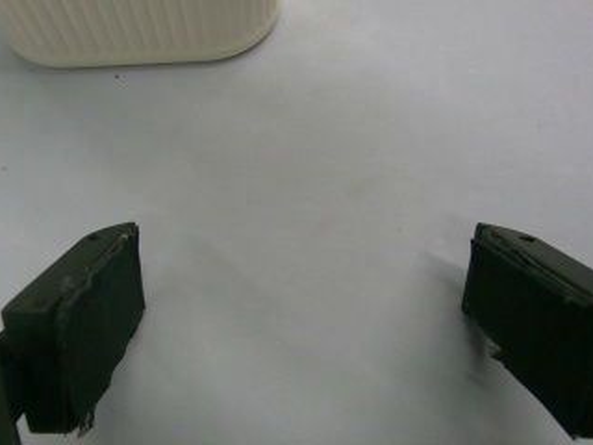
From the camera's viewpoint, the closer of point (312, 23) and point (373, 305) is point (373, 305).
The range from the camera to point (315, 282) is 10.5 cm.
The 3D distance between point (373, 305) and point (312, 23) comes to 10.5 cm.
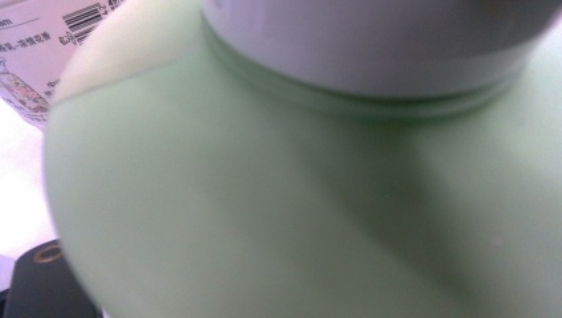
From the camera's viewpoint, the closer of point (45, 105) and point (31, 163) is point (45, 105).
The 3D distance between point (31, 163) and point (45, 105) comes to 21.7 cm.
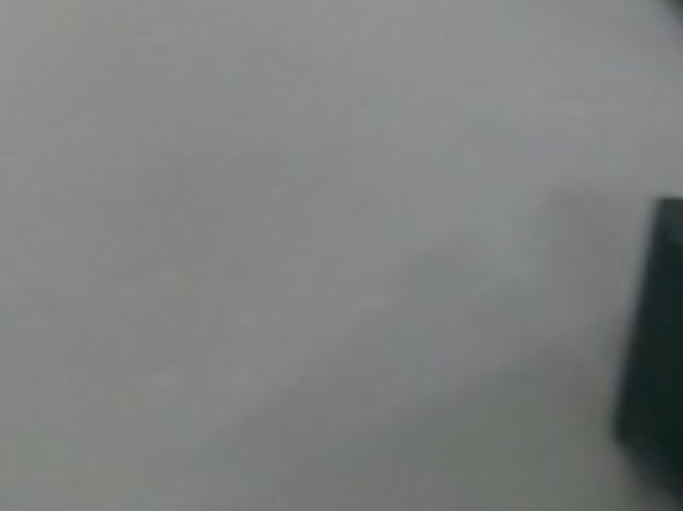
The 3D distance between point (143, 122) and point (232, 398) comes to 3.0 cm.
